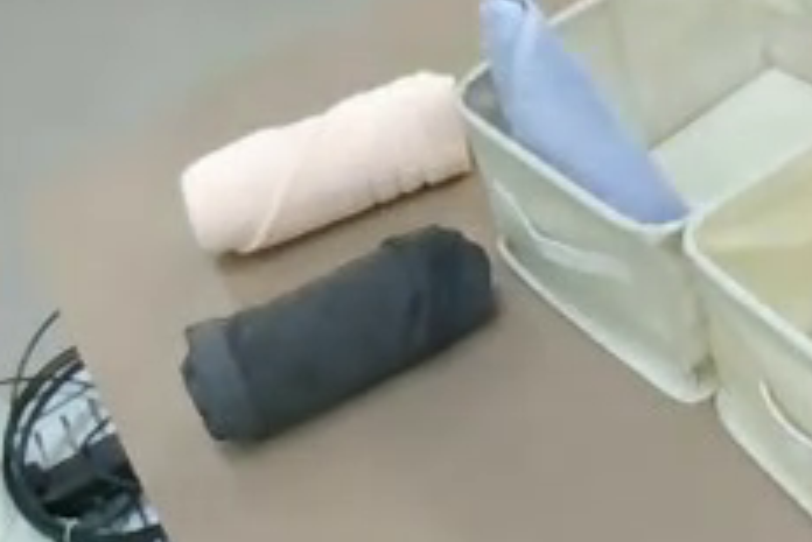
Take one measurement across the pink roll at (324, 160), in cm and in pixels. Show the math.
Physical span ≈ 7.8 cm
Opposite edges: (308, 119), (346, 217)
Span in the image = √((346 - 308)² + (217 - 119)²) = 105 px
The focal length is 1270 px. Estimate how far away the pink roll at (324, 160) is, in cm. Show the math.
Distance = focal length · physical span / span in the image = 1270 · 7.8 / 105 = 94.3 cm
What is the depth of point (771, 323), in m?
0.598
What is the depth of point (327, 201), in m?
0.927
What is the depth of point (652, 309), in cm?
72.8
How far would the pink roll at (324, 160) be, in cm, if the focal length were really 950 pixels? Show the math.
Distance = focal length · physical span / span in the image = 950 · 7.8 / 105 = 70.6 cm
